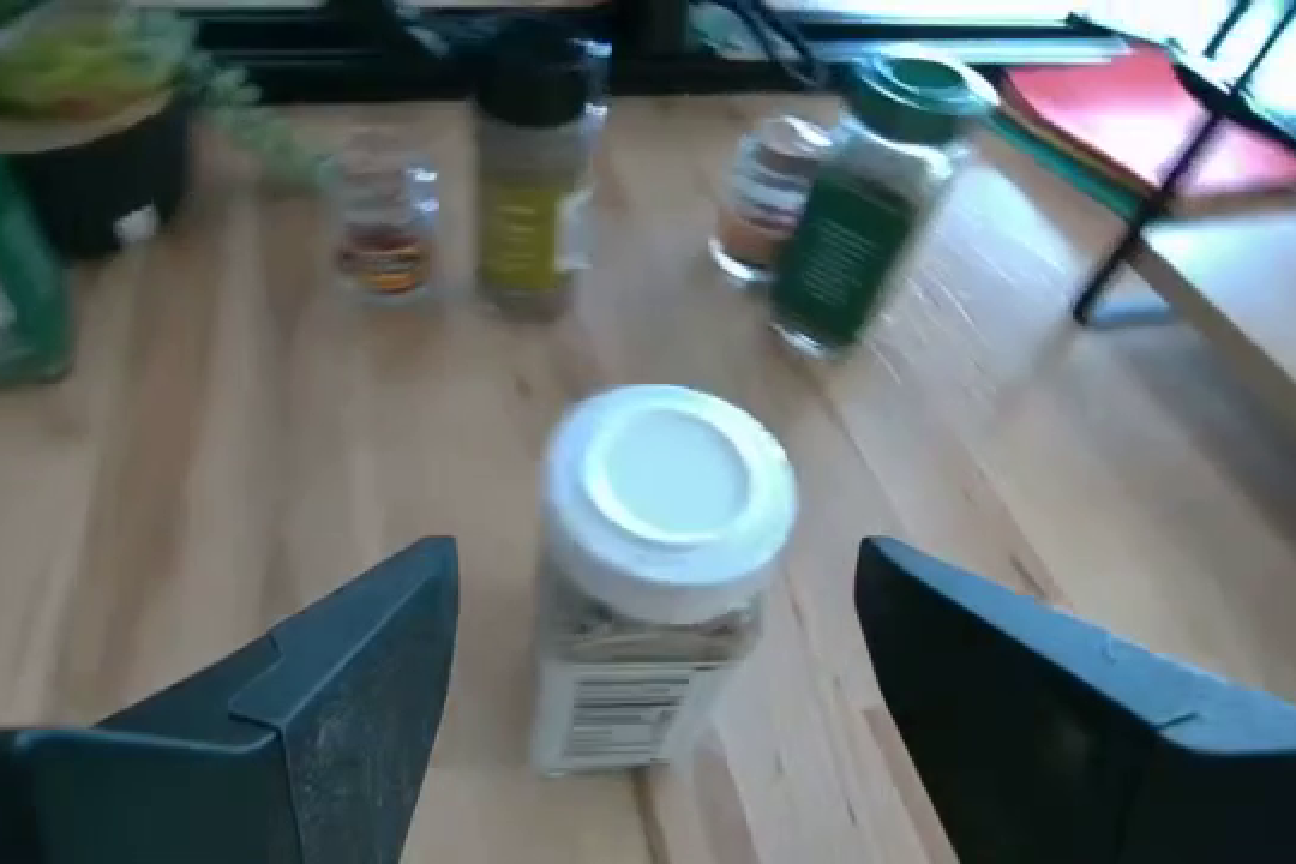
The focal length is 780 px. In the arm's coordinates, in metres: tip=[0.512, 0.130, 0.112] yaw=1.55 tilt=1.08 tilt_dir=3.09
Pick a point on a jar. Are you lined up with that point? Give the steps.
Jar: pixel (658, 565)
Going straight down, the gripper lands at: (597, 818)
Offset right in the picture ≈ 0.002 m
Offset up in the picture ≈ 0.010 m
Picture right, in the arm's axes = (cos(yaw), sin(yaw)) = (cos(1.55), sin(1.55)) = (0.021, 1.000)
Picture up, in the arm's axes = (-sin(yaw), cos(yaw)) = (-1.000, 0.021)
Move = offset right * picture right + offset up * picture up = 0.002 * (0.021, 1.000) + 0.010 * (-1.000, 0.021) = (-0.010, 0.002) m
New position = tip + move = (0.512, 0.130) + (-0.010, 0.002) = (0.502, 0.132) m
Length of the move = sqrt((-0.010)^2 + 0.002^2) = 0.010 m
Lined up (within 0.02 m)? 0.010 < 0.02, so yes
